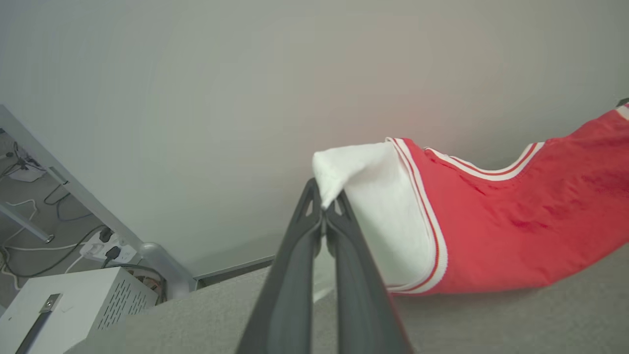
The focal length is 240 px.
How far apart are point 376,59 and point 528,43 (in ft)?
0.842

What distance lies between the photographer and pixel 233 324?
23.6cm

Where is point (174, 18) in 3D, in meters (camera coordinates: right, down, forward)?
(-0.152, -0.165, 0.256)

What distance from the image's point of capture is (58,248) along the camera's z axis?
806 mm

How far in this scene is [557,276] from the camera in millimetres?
209

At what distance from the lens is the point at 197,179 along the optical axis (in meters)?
0.389

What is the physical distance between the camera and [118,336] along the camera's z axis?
0.257 m

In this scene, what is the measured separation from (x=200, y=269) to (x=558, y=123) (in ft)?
2.766

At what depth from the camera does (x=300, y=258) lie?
0.066 meters

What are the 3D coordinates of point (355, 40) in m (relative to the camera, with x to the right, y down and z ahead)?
(0.055, -0.168, 0.309)

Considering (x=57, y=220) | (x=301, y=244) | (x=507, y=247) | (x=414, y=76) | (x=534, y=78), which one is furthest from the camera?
(x=57, y=220)

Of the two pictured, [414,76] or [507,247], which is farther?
[414,76]

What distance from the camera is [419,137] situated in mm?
429

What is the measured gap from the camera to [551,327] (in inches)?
7.42

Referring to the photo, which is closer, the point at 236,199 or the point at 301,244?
the point at 301,244

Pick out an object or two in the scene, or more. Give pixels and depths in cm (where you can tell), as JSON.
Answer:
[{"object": "grey table cover", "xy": [491, 324], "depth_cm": 19.9}, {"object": "white vented box", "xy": [73, 305], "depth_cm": 46.8}, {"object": "red jersey", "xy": [516, 230]}, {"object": "power strip", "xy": [105, 248], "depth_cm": 74.2}, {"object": "plain pale wall", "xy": [246, 98], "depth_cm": 32.6}, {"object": "white sleeve", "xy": [384, 221]}]

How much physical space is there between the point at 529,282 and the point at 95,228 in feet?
3.959

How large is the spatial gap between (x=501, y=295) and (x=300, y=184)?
1.029 feet
